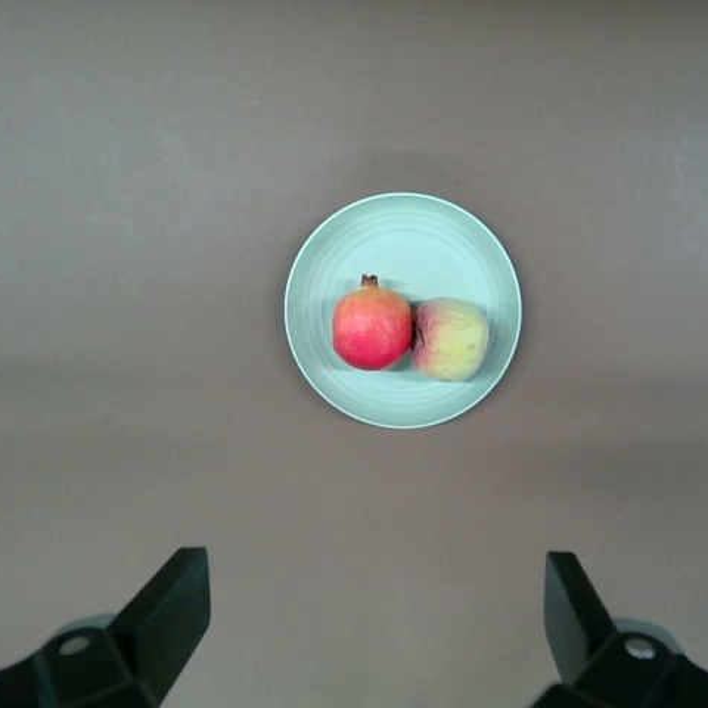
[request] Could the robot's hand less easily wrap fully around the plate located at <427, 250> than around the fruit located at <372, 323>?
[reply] Yes.
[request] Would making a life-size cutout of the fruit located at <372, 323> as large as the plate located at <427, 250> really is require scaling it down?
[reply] No.
